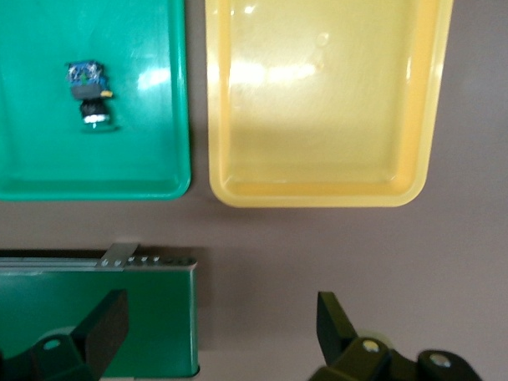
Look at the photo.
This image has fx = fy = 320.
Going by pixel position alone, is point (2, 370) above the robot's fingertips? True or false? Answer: false
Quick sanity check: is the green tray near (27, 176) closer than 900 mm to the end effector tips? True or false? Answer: true
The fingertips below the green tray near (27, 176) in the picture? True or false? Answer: true
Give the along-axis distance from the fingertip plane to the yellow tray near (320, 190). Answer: ~250 mm
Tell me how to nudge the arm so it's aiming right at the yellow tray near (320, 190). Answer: right: 106 mm; up: 20 mm
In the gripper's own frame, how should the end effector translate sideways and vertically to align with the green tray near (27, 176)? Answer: left: 265 mm; up: 38 mm
